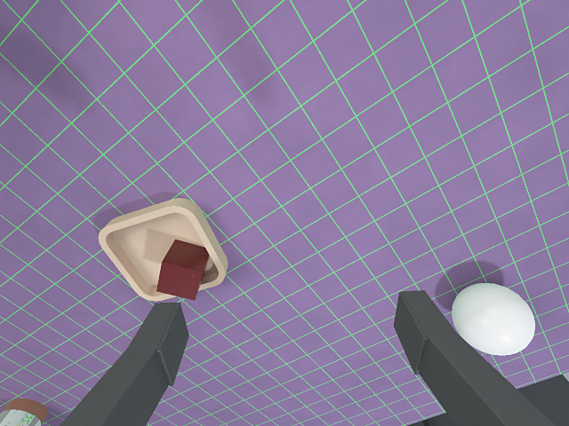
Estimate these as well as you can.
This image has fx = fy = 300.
Measured from the camera, the ball at (492, 319) is 0.264 m away.
The range from the camera to the tray at (155, 240) is 0.285 m.
From the camera's viewpoint, the closer of the spot at pixel (254, 289) and the spot at pixel (412, 209) is the spot at pixel (412, 209).
In this image, the depth of the block at (183, 270) is roughly 0.257 m.
The camera is separated from the spot at pixel (29, 243) by 0.290 m.
The image puts the spot at pixel (252, 223) at a depth of 0.279 m.
